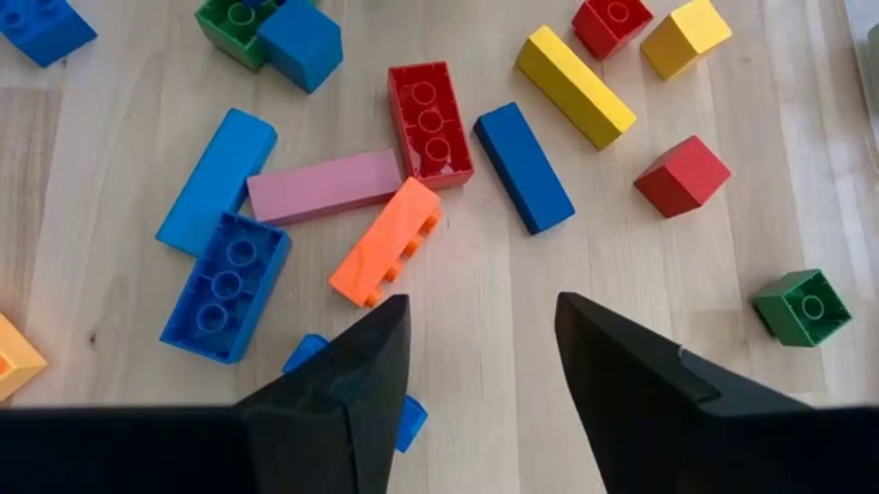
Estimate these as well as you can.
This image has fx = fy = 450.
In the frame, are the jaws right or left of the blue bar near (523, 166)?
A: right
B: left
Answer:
B
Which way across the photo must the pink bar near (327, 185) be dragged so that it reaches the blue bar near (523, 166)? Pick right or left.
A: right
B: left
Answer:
A
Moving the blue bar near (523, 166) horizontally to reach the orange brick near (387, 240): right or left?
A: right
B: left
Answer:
B
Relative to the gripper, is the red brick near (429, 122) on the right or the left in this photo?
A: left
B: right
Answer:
A
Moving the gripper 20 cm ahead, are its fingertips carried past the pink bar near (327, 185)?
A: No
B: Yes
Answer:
B
